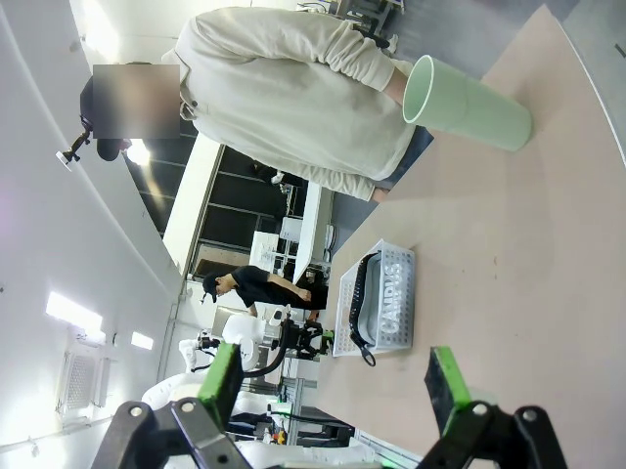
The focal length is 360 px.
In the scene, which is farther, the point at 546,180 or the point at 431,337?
the point at 431,337

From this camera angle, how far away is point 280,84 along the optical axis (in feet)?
2.395

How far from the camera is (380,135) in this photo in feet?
2.652

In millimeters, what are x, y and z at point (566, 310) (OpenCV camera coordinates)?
(239, 60, 265)

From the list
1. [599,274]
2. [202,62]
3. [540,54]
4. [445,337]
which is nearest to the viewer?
[599,274]

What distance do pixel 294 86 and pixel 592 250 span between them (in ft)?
2.197

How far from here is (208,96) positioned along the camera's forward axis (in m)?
0.765

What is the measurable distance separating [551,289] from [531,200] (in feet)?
0.345

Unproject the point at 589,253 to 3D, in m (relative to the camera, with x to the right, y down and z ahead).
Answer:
(0.250, 0.007, 0.246)

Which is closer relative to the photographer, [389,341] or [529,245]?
[529,245]

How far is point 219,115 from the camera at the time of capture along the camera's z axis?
2.656 ft

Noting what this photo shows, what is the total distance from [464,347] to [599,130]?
315 mm

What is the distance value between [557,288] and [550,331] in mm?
42

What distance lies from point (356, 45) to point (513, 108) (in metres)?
0.439

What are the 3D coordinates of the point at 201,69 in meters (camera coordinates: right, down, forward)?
(-0.239, -0.398, 0.717)

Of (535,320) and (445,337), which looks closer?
(535,320)

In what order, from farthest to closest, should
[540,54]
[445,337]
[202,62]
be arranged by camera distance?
[202,62] > [445,337] > [540,54]

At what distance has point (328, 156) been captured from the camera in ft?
2.834

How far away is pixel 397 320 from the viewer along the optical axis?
21.78 inches

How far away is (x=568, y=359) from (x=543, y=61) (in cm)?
33.3

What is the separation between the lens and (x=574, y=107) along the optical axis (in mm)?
270

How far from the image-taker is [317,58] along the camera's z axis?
2.229 feet

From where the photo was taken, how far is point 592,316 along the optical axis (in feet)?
0.758
